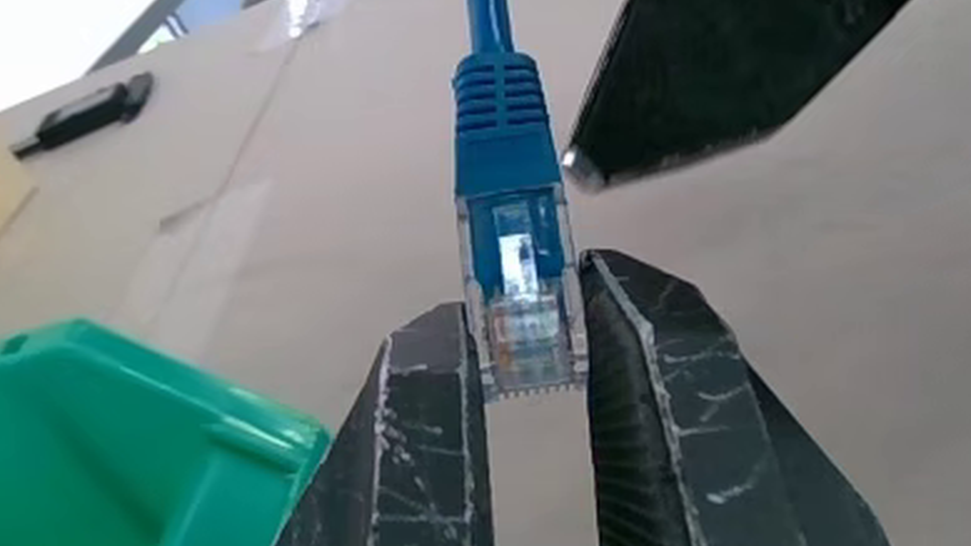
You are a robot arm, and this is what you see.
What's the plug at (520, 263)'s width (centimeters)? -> 1.2 centimeters.
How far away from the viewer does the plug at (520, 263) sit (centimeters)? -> 10.3 centimeters.
